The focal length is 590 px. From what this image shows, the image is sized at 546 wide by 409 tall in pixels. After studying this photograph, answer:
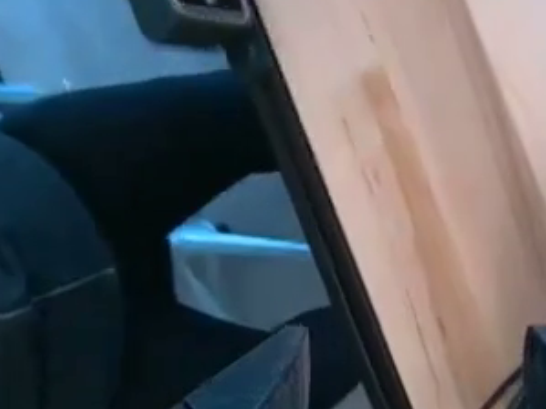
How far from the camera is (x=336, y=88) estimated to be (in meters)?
0.279

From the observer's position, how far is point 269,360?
0.088 metres

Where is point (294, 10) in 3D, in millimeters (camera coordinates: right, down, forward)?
(12, -91, 287)

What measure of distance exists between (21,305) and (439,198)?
309mm

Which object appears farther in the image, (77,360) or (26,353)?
(77,360)

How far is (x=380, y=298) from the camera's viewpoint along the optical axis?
279 mm

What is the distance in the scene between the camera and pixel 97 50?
1.832 m

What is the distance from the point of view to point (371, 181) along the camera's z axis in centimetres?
27.4

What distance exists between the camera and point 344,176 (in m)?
0.283

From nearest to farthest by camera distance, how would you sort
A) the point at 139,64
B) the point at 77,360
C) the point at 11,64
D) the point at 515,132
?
the point at 515,132
the point at 77,360
the point at 139,64
the point at 11,64

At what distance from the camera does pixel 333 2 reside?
0.899 ft

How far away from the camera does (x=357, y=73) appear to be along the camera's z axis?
0.271 metres

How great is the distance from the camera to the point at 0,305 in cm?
41.6

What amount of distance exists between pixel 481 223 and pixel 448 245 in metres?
0.018

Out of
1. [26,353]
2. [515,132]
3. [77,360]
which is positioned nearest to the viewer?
[515,132]

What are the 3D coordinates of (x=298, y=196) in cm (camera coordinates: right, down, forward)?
(1.4, -0.4, 30.0)

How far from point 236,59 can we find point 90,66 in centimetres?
166.6

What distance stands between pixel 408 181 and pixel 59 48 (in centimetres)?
187.7

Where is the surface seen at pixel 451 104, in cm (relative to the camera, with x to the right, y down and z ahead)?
(7.6, -4.2, 24.4)

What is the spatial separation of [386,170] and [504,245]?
0.064m

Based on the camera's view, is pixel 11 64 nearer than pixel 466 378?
No

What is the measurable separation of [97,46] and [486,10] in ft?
5.708
